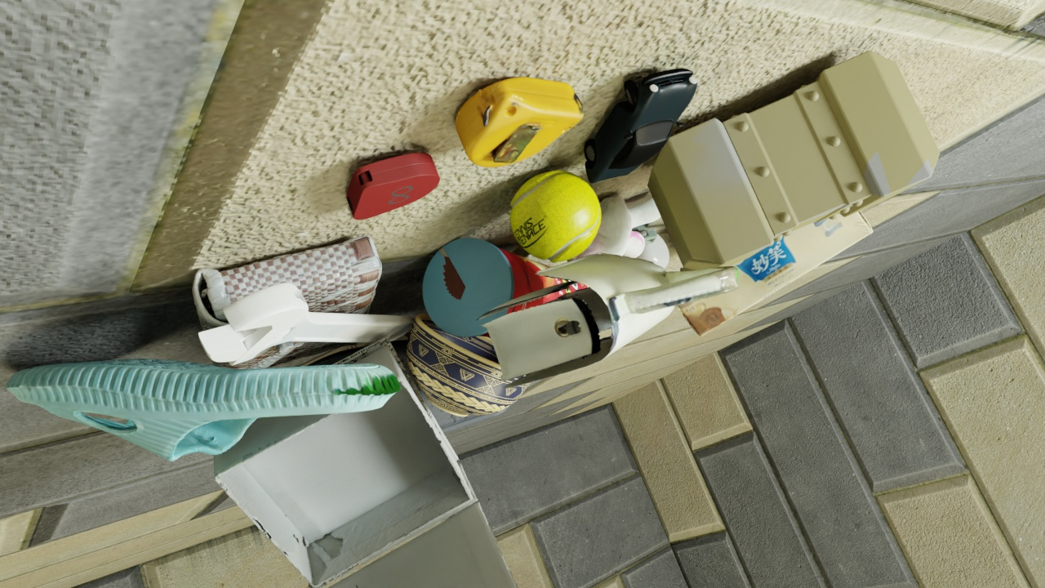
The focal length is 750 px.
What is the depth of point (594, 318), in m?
0.51
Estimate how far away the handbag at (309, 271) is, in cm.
57.2
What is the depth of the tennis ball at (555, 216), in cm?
54.6
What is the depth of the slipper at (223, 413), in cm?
50.4
